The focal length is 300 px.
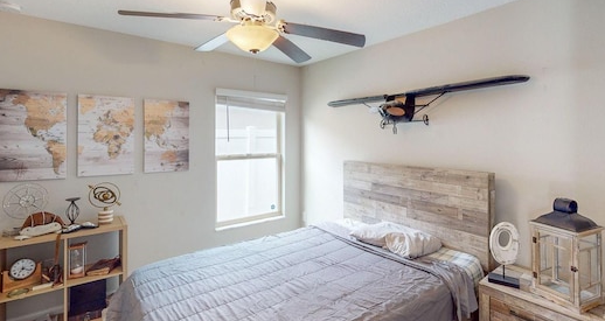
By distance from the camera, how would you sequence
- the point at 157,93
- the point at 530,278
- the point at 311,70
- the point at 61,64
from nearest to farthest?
the point at 530,278, the point at 61,64, the point at 157,93, the point at 311,70

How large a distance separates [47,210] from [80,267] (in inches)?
21.9

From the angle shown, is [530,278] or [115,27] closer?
[530,278]

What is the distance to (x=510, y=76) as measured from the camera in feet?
7.09

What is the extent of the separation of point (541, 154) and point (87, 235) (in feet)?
11.2

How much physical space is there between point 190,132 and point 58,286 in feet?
5.55

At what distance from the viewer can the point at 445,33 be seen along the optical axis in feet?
8.56

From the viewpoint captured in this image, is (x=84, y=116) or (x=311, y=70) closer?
(x=84, y=116)

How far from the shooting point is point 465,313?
76.9 inches

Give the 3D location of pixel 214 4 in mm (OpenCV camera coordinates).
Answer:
(-640, -1125, 2183)

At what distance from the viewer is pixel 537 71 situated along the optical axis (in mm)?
2138

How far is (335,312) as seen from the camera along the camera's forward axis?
5.20 ft

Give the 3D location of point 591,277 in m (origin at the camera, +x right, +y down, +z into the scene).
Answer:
(1.76, 0.71, 1.93)

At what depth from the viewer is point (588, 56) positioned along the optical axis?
1.95 m

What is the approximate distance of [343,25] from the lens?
102 inches

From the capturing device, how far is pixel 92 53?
8.53 feet

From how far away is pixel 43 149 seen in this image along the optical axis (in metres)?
2.40

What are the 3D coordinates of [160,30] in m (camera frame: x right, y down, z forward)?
(-1.27, -1.15, 2.68)

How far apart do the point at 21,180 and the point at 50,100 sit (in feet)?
2.21

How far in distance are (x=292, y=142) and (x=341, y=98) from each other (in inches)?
35.3

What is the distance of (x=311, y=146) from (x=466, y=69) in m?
1.95

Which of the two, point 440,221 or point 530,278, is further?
point 440,221

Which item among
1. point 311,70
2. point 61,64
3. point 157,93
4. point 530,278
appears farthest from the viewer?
point 311,70
